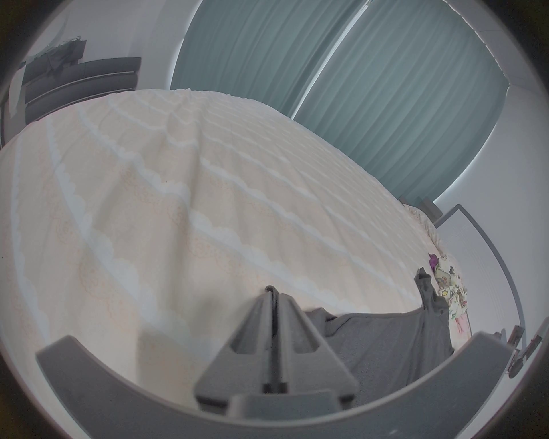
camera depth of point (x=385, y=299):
0.169 meters
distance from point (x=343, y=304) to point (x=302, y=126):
1.080 meters
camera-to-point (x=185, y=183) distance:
0.136 meters
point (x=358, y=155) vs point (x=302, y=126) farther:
point (x=358, y=155)
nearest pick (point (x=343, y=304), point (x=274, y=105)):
point (x=343, y=304)
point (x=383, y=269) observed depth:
0.217 meters
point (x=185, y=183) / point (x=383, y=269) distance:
0.320 meters
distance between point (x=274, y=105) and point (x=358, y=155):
0.948 meters
